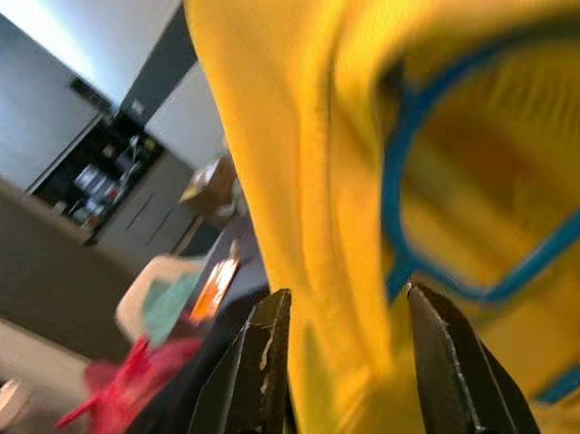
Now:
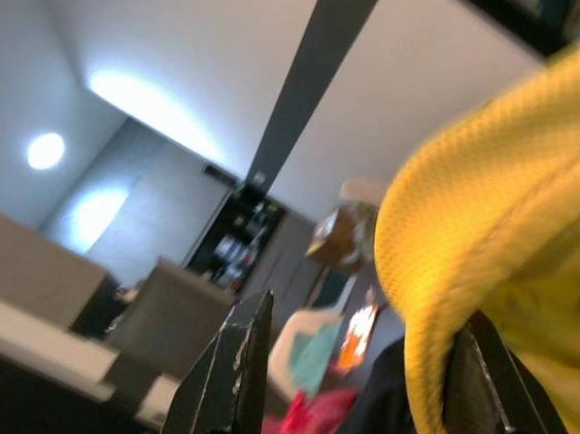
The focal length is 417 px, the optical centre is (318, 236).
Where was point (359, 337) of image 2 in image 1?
[216, 290]
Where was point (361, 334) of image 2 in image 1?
[219, 287]
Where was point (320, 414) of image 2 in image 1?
[162, 363]
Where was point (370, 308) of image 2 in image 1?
[231, 261]
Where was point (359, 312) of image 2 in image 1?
[220, 264]
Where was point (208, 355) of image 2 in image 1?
on the gripper
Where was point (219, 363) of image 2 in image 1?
on the gripper
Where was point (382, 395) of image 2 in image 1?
[221, 347]
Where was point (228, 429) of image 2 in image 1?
on the gripper
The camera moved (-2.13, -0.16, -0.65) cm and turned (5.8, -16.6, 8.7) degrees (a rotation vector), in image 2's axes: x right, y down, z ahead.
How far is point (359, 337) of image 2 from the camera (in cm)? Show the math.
Same point in image 1: (216, 290)
Lens distortion: small
With the camera's turn undone = (216, 290) rotated by (-5.8, 16.6, -8.7) degrees = (350, 338)
Shift in x = 350 - 359 = -9 px, too small to triangulate
Depth ≈ 90.8 cm
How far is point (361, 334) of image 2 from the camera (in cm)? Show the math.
Same point in image 1: (219, 287)
Lens distortion: small
With the camera's turn undone = (219, 287) rotated by (-5.8, 16.6, -8.7) degrees = (353, 334)
Shift in x = 353 - 361 = -8 px, too small to triangulate
Depth ≈ 90.7 cm
